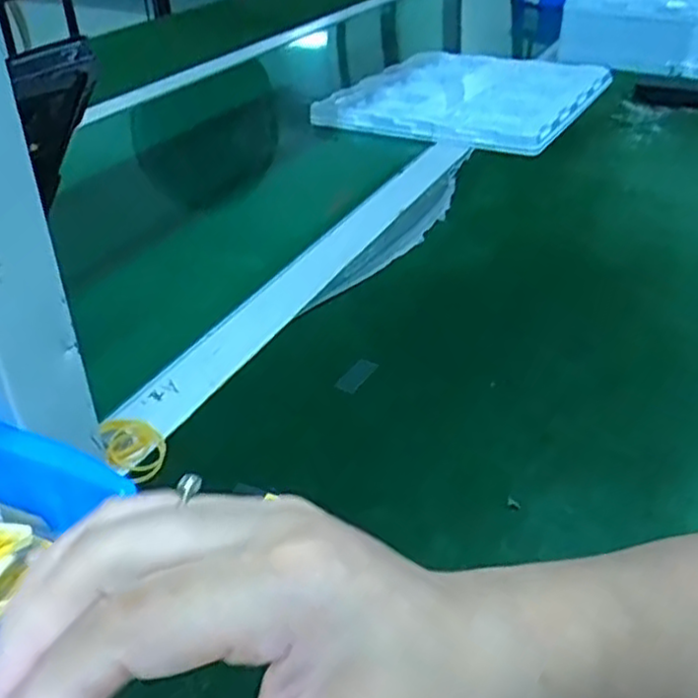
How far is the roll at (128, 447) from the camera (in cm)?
40.8
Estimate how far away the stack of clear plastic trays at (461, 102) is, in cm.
88.6
